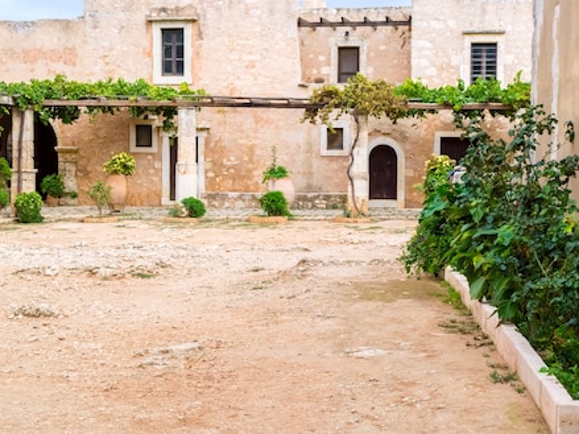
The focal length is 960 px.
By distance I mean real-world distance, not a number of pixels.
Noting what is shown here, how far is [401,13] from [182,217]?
999 centimetres

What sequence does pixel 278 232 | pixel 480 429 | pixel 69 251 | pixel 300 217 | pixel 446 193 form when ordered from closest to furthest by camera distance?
pixel 480 429, pixel 446 193, pixel 69 251, pixel 278 232, pixel 300 217

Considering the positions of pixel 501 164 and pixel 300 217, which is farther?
pixel 300 217

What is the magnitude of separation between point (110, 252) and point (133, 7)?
15502mm

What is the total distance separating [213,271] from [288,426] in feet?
26.1

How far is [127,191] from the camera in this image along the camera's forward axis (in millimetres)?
29436

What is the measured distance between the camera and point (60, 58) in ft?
97.6

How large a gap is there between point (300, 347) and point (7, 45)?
24.6 metres

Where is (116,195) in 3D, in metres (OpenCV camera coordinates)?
(-4.69, -0.57, 26.23)

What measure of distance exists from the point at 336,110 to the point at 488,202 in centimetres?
2167

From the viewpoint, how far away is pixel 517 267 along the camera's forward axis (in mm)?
6802

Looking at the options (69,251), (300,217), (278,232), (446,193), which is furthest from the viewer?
(300,217)

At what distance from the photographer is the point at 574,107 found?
32.8 feet

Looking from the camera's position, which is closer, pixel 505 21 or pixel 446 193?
pixel 446 193

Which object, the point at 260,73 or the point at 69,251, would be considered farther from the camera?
the point at 260,73

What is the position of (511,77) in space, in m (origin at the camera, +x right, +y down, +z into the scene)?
(6.80, -4.29, 29.60)

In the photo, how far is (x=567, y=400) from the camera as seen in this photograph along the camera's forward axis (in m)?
5.17

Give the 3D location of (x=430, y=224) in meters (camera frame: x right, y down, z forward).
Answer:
(1.62, 0.09, 11.04)

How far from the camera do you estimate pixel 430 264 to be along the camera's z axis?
1149 centimetres

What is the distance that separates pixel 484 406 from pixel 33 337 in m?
4.32

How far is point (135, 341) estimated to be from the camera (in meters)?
8.31

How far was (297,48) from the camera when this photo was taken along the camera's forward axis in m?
29.5

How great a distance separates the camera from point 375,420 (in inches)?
223
